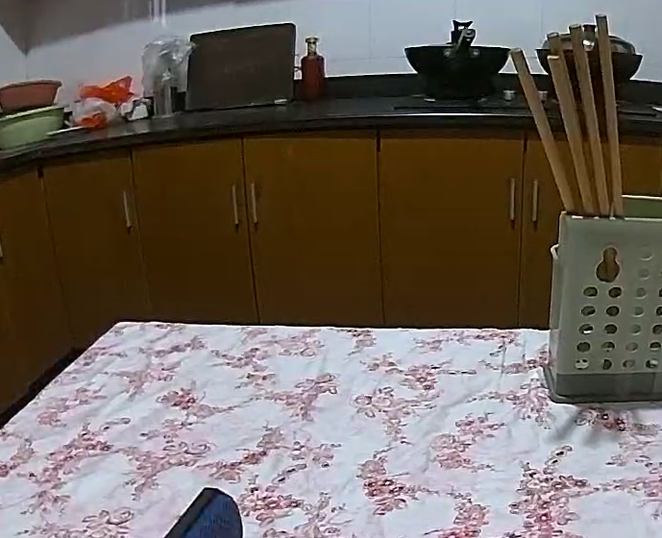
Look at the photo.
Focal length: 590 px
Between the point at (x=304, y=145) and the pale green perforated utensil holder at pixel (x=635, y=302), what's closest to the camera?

The pale green perforated utensil holder at pixel (x=635, y=302) is closest.

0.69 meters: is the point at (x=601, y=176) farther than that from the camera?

no

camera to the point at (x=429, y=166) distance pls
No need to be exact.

153 centimeters, roughly.

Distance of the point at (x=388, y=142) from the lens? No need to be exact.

Somewhere near 154 centimeters.

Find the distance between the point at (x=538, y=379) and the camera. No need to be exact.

44 centimeters or so.

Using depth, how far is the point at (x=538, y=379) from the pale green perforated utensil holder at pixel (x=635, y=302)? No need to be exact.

Best guess: 11 centimeters.

